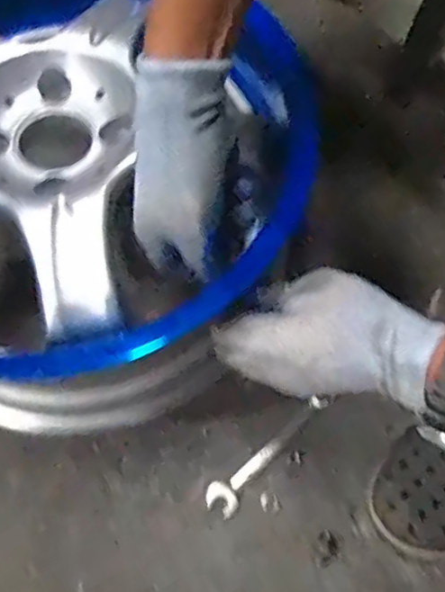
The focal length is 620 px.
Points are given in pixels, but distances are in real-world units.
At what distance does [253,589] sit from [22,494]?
0.203 meters

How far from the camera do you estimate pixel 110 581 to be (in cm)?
50.1

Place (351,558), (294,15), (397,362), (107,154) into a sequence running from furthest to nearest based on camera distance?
(294,15) > (351,558) > (107,154) > (397,362)

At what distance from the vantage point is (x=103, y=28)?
49.1cm

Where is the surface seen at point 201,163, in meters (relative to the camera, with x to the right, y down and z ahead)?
(-0.013, -0.082, 0.376)

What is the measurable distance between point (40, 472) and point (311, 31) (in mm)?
528

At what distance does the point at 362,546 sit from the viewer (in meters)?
0.518

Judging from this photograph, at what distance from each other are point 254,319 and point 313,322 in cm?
4.1

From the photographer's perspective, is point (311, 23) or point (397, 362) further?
point (311, 23)

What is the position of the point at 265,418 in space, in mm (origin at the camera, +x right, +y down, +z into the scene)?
(37, 107, 554)

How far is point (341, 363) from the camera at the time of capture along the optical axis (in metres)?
0.413

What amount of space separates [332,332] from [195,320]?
8.9 cm

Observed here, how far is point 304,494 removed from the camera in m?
0.531

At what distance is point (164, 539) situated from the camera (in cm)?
51.5

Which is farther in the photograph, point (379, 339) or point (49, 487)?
point (49, 487)

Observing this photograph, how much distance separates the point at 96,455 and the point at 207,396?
10.8cm

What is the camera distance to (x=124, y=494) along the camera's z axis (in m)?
0.531

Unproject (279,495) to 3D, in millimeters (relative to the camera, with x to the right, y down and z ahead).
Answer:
(47, 164, 530)

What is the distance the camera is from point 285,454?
1.782 feet

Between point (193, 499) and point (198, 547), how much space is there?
3.7 cm

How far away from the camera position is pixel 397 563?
20.27 inches

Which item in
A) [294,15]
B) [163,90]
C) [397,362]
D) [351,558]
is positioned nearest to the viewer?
[163,90]

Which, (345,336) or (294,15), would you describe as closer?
(345,336)
